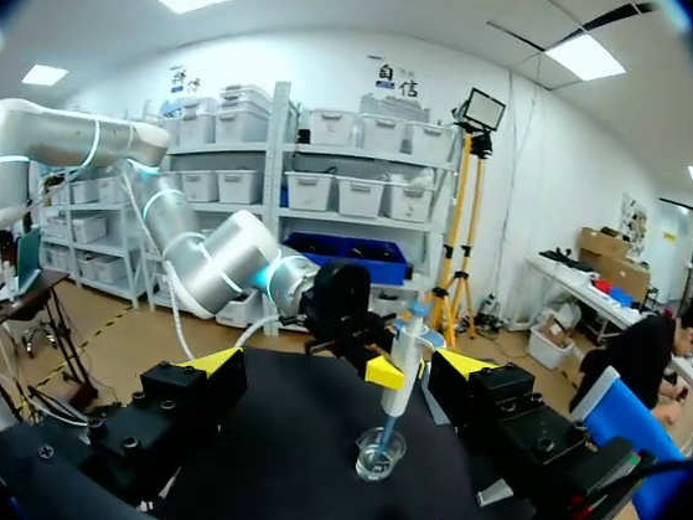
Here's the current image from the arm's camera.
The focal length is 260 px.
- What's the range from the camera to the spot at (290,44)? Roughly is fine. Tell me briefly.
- 170 centimeters from the camera.
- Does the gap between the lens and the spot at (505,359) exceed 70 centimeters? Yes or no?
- Yes
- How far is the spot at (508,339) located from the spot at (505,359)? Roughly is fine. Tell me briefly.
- roughly 39 centimeters
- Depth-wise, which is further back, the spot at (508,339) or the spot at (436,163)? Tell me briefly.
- The spot at (508,339), I'd say.
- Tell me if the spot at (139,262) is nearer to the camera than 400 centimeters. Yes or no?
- Yes
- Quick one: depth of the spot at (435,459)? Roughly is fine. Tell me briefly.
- 34 centimeters, roughly.
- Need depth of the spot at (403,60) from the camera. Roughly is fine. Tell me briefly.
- The spot at (403,60) sits about 176 centimeters away.
